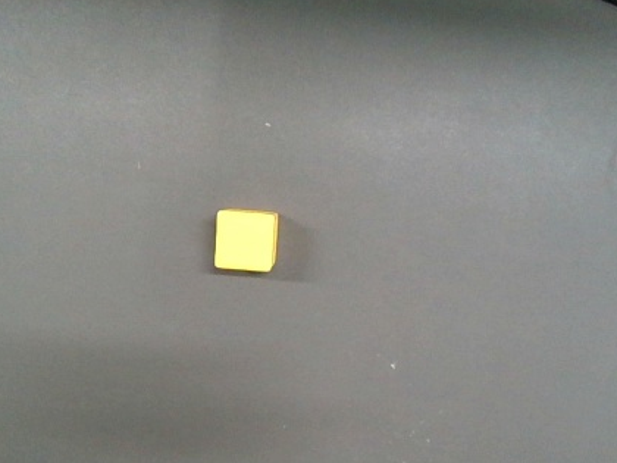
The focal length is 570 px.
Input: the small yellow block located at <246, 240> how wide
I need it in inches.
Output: 2.1 inches
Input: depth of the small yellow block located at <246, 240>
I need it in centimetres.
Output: 49.2 centimetres
